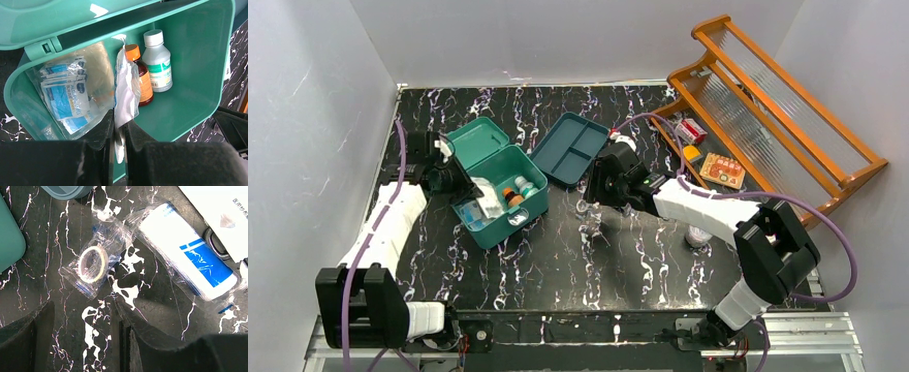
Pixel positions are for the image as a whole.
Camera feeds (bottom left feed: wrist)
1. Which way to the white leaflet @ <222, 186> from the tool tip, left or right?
Going by the photo, right.
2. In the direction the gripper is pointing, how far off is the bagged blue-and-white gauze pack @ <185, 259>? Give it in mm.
31 mm along the approach axis.
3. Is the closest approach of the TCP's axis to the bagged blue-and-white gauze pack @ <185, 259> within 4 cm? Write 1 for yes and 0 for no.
0
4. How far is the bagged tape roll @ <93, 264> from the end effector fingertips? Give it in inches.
The bagged tape roll @ <93, 264> is 2.7 in away.
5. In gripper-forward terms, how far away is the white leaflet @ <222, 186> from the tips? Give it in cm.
7.1 cm from the fingertips.
